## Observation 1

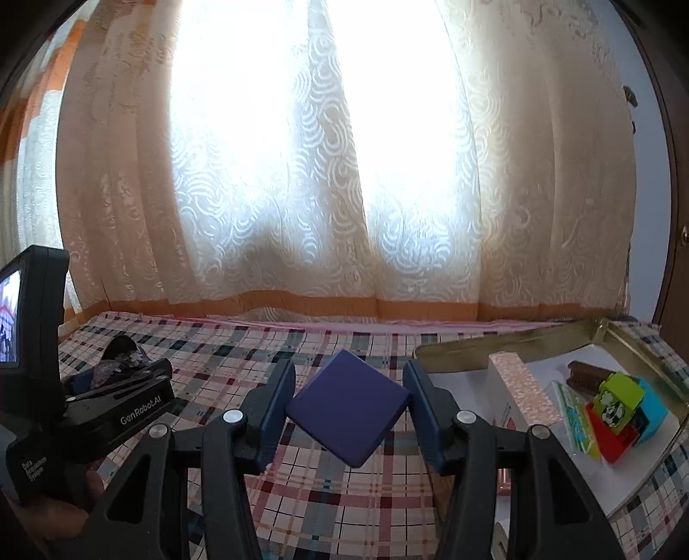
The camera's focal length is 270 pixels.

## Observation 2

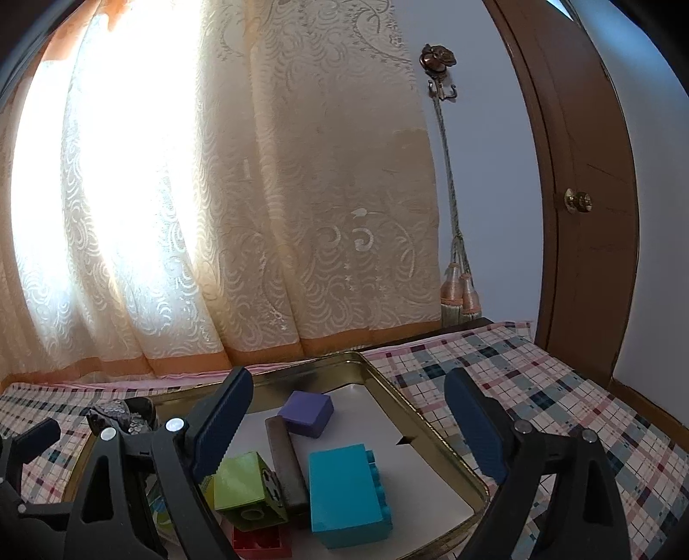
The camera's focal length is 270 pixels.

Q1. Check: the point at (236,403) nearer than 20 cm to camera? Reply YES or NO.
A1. YES

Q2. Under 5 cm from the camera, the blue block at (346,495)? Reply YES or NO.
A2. NO

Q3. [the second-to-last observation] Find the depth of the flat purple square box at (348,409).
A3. The camera is 9.3 cm from the flat purple square box at (348,409).

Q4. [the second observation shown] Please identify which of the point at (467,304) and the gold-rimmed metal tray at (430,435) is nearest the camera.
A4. The gold-rimmed metal tray at (430,435), it seems.

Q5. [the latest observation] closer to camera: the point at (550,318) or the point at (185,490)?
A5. The point at (185,490), it seems.

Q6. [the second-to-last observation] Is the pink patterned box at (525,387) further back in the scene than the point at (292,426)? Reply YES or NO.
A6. NO

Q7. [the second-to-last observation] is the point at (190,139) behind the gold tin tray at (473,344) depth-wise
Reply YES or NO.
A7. YES

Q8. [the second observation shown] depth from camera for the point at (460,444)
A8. Close to 18.3 cm.

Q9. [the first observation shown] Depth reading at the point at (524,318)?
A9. I'd say 33.4 cm.

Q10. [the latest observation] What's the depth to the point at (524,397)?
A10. It's 21.1 cm away.

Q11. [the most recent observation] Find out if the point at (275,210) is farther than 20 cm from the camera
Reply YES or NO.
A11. YES

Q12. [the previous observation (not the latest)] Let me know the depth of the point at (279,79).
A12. I'd estimate 24.0 cm.

